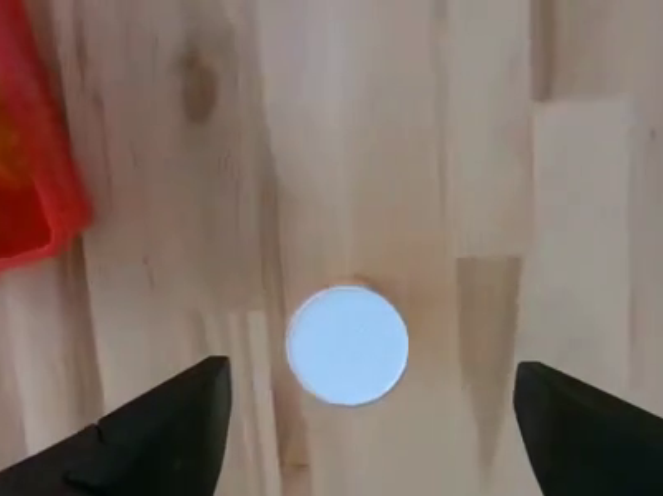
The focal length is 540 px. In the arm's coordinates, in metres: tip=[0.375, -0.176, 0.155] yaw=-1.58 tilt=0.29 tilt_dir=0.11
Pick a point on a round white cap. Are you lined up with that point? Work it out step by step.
Round white cap: pixel (346, 338)
Spot straight below the gripper: (369, 334)
Offset right in the picture ≈ -0.009 m
Offset up in the picture ≈ -0.002 m
Picture right, in the arm's axes = (cos(yaw), sin(yaw)) = (cos(-1.58), sin(-1.58)) = (-0.009, -1.000)
Picture up, in the arm's axes = (-sin(yaw), cos(yaw)) = (1.000, -0.009)
Move = offset right × picture right + offset up × picture up = -0.009 × (-0.009, -1.000) + (-0.002) × (1.000, -0.009) = (-0.002, 0.009) m
Target = tip + move = (0.375, -0.176) + (-0.002, 0.009) = (0.373, -0.167) m
Length of the move = √((-0.002)² + 0.009²) = 0.009 m
Lined up (within 0.02 m)? 0.009 < 0.02, so yes
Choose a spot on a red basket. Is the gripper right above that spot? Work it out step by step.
Red basket: pixel (37, 224)
Spot straight below the gripper: (369, 334)
Offset right in the picture ≈ -0.134 m
Offset up in the picture ≈ 0.042 m
Picture right, in the arm's axes = (cos(yaw), sin(yaw)) = (cos(-1.58), sin(-1.58)) = (-0.009, -1.000)
Picture up, in the arm's axes = (-sin(yaw), cos(yaw)) = (1.000, -0.009)
Move = offset right × picture right + offset up × picture up = -0.134 × (-0.009, -1.000) + 0.042 × (1.000, -0.009) = (0.043, 0.134) m
Target = tip + move = (0.375, -0.176) + (0.043, 0.134) = (0.418, -0.042) m
Length of the move = √(0.043² + 0.134²) = 0.141 m
Lined up (within 0.02 m)? 0.141 ≥ 0.02, so no
